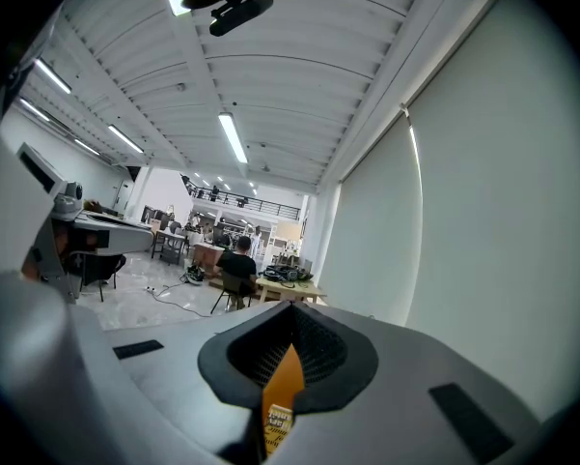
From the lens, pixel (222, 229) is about 151 inches away.
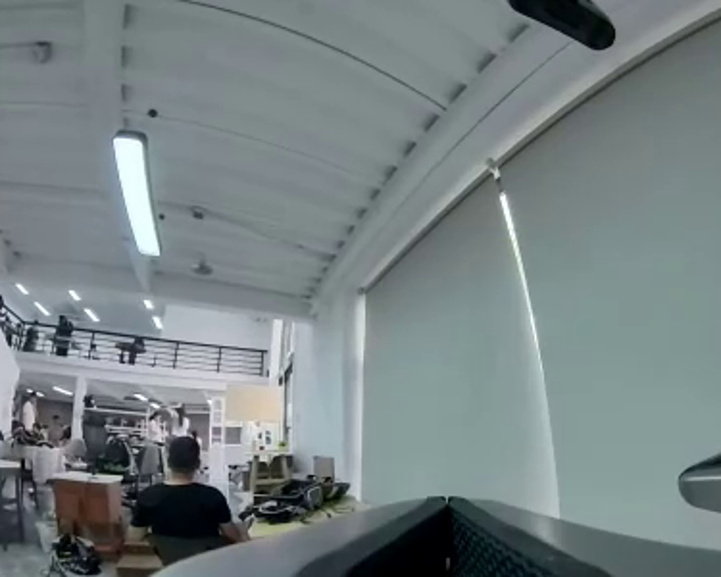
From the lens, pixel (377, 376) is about 88 inches away.
